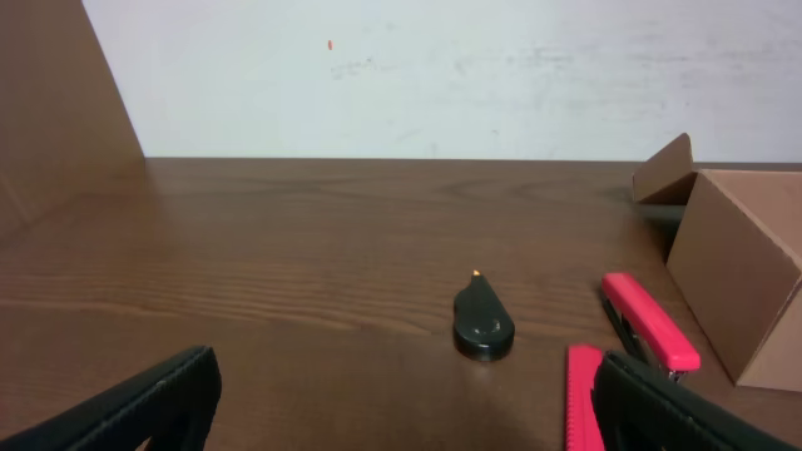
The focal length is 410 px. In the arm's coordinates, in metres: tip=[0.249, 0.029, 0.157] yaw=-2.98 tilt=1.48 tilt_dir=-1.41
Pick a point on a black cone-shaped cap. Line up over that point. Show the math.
Black cone-shaped cap: at (483, 322)
Where the gripper would land: below the image
Offset right in the image: about 0.055 m
Offset up in the image: about 0.163 m
Image right, in the arm's axes = (cos(yaw), sin(yaw)) = (cos(-2.98), sin(-2.98)) = (-0.987, -0.161)
Image up, in the arm's axes = (-sin(yaw), cos(yaw)) = (0.161, -0.987)
Move = offset right * image right + offset up * image up = 0.055 * (-0.987, -0.161) + 0.163 * (0.161, -0.987) = (-0.028, -0.170) m
Goal = tip + move = (0.249, 0.029) + (-0.028, -0.170) = (0.221, -0.141) m
Length of the move = sqrt((-0.028)^2 + (-0.170)^2) = 0.172 m
Lined up before the move (within 0.02 m)? 0.172 >= 0.02, so no
